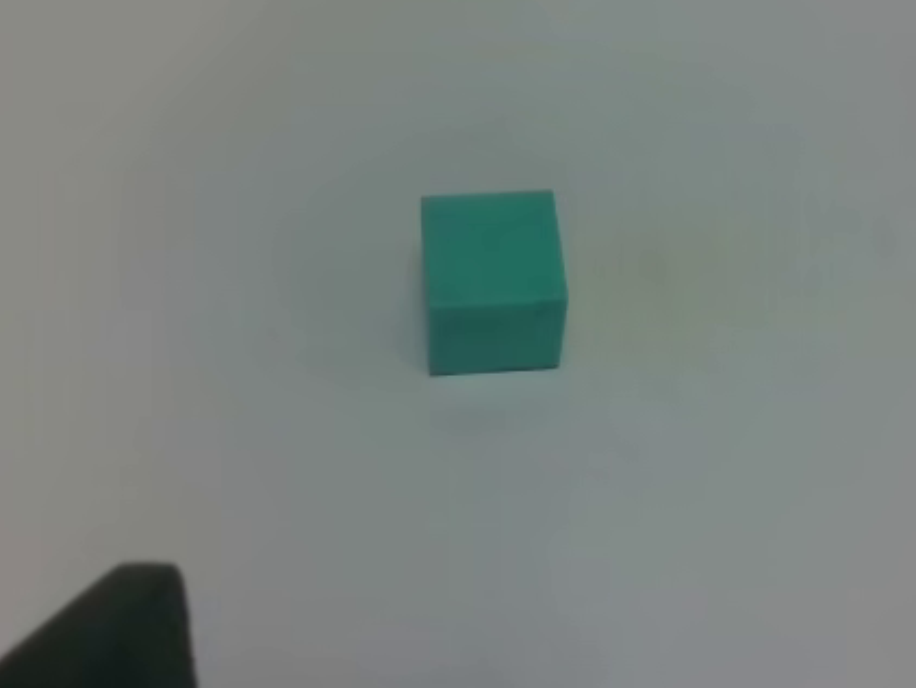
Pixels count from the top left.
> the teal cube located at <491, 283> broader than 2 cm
yes
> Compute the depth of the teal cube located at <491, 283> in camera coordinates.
36.5 cm
